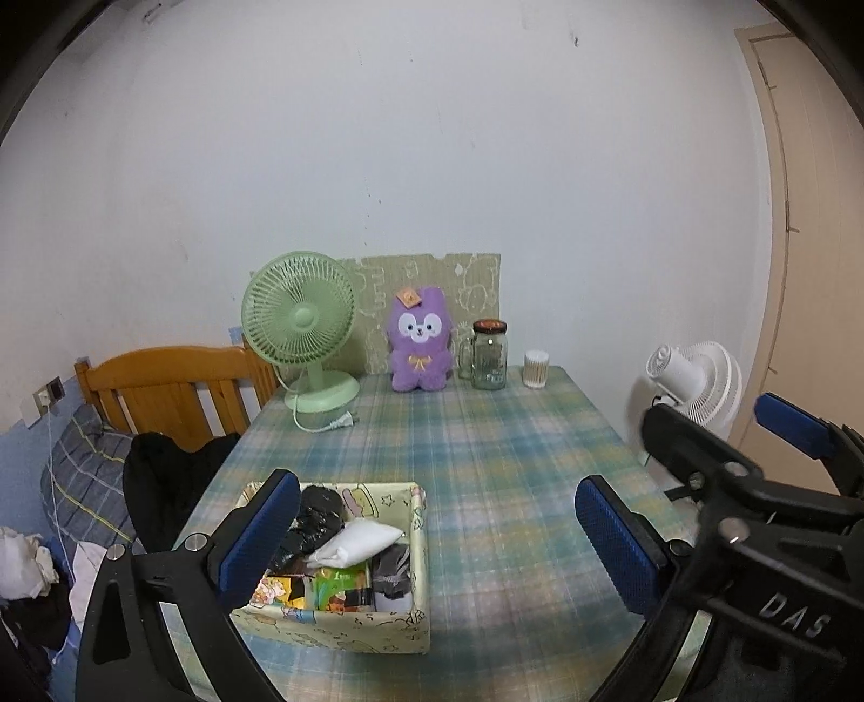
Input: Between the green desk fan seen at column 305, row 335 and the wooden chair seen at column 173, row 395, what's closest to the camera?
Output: green desk fan
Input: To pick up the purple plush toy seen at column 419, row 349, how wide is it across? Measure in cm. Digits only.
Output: 13.1
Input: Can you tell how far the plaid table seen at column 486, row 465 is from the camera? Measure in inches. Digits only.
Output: 19.3
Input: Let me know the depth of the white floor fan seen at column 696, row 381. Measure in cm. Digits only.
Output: 64.1
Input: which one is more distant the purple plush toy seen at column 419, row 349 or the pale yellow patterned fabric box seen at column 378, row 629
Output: purple plush toy
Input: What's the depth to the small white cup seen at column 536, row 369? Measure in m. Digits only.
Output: 0.690
